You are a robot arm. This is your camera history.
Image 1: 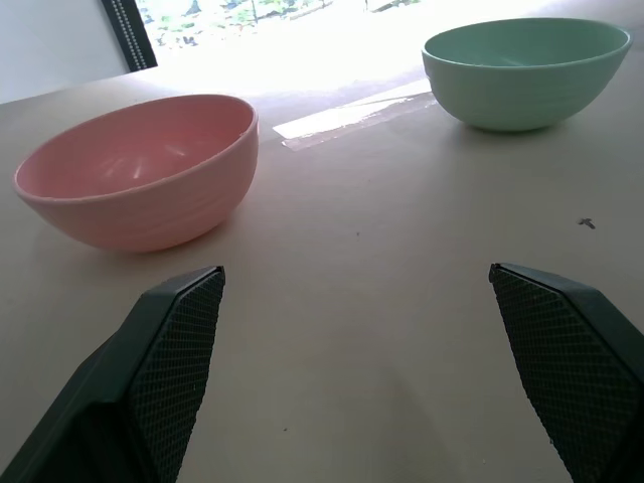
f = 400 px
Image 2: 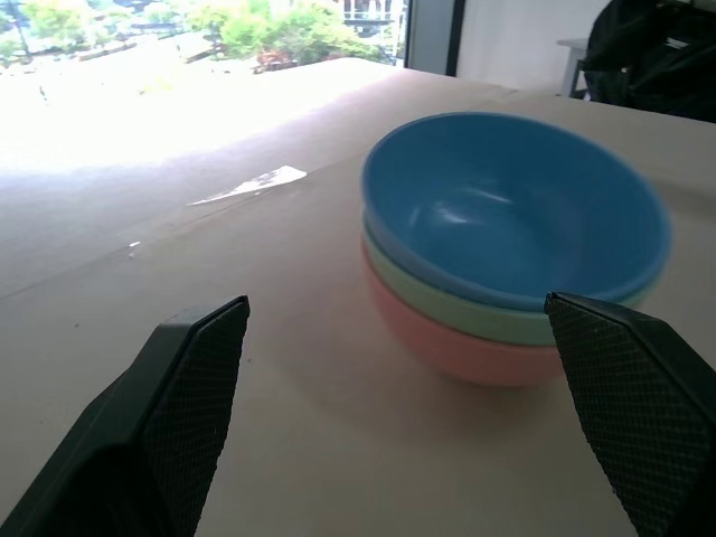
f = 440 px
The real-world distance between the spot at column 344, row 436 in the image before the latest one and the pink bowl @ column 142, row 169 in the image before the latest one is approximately 242 mm.
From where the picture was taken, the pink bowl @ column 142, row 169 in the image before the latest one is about 288 mm away.
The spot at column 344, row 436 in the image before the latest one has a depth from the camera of 127 mm.
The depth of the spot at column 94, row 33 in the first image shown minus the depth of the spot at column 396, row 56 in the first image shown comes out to 248 mm.
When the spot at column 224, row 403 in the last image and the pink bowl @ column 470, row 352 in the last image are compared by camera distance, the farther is the pink bowl @ column 470, row 352 in the last image.
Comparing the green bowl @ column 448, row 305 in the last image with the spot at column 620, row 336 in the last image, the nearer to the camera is the spot at column 620, row 336 in the last image.
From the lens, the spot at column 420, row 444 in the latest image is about 191 mm away.
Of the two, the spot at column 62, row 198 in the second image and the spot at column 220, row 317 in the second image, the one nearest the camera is the spot at column 220, row 317 in the second image.
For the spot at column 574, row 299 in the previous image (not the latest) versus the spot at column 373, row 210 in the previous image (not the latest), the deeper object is the spot at column 373, row 210 in the previous image (not the latest).
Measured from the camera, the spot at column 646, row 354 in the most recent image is 70 mm away.
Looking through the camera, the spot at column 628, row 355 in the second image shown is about 74 mm away.
